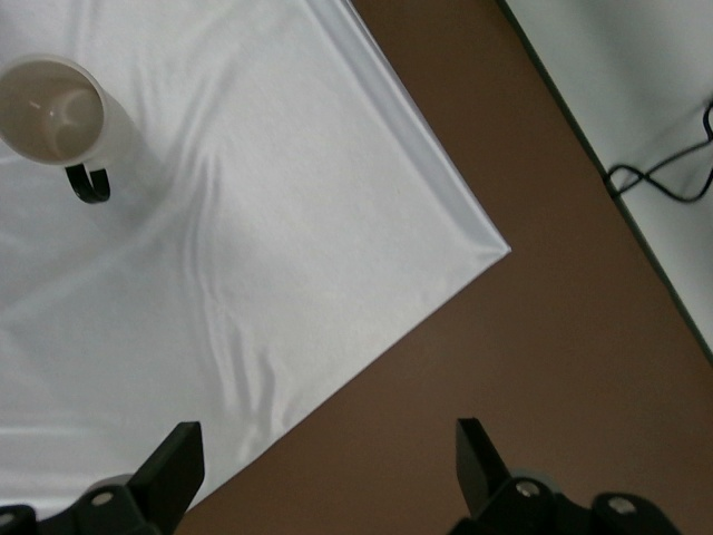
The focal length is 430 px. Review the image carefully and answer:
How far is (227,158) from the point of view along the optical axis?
0.486 meters

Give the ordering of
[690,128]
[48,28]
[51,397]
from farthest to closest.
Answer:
[690,128] > [51,397] > [48,28]

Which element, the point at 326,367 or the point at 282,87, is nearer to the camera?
the point at 282,87

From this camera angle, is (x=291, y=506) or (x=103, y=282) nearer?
(x=103, y=282)

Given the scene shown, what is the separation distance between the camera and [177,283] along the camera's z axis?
1.598 feet

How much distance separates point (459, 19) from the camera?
0.528 metres

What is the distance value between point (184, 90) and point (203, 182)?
100 millimetres

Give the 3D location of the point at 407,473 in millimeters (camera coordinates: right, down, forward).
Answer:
(63, 269, 566)

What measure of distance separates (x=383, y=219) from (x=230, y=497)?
388 millimetres

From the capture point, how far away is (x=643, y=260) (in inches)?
24.17

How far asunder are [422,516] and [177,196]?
0.513 m

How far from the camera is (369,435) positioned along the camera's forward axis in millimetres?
551

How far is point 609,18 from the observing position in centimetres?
50.8

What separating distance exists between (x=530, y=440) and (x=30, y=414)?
620 millimetres

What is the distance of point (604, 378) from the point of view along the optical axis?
0.617m

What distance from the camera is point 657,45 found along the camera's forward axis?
492 millimetres

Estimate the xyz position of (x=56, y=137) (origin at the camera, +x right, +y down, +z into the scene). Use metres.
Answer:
(-0.312, -0.135, 0.439)

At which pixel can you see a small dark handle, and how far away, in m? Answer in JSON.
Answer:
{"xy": [87, 184], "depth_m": 0.394}
